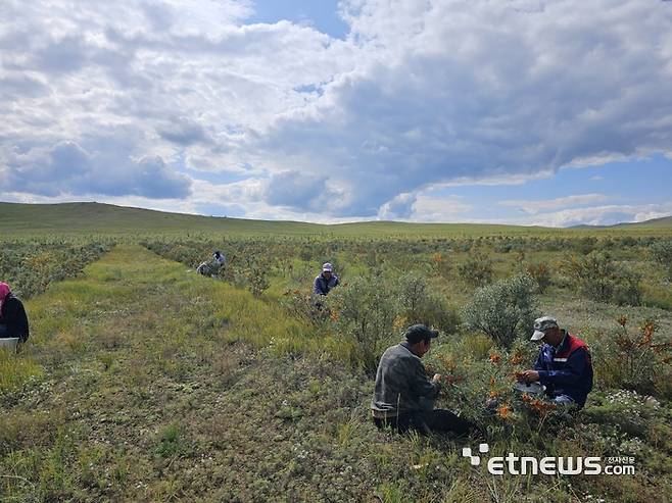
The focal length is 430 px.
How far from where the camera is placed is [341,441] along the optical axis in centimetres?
507

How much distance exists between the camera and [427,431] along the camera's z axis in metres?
5.06

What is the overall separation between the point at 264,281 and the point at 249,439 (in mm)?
11004

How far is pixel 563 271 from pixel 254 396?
1415 centimetres

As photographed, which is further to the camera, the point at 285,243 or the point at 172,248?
the point at 285,243

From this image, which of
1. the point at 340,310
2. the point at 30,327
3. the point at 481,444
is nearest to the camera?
the point at 481,444

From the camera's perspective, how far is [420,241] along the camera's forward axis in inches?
2016

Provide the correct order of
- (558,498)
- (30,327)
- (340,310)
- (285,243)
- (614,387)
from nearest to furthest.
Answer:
(558,498), (614,387), (340,310), (30,327), (285,243)

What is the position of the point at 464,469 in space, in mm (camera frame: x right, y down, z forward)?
(1328, 2265, 4496)

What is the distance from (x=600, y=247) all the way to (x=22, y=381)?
32906 mm

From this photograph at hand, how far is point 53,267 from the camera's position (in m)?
20.3

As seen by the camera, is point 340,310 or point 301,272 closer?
point 340,310

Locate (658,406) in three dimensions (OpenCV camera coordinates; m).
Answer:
(4.20, 2.03, 5.66)

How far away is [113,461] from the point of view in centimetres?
478

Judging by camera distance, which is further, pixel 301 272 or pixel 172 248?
pixel 172 248

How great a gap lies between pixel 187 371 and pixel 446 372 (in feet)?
14.3

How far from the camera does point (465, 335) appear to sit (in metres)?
9.35

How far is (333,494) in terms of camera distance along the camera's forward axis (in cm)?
421

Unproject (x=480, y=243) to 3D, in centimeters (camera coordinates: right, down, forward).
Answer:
(1347, -76, 4044)

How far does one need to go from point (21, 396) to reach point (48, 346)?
249 cm

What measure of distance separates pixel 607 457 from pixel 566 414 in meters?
0.54

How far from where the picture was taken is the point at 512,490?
4.20 meters

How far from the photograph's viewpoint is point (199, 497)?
13.7ft
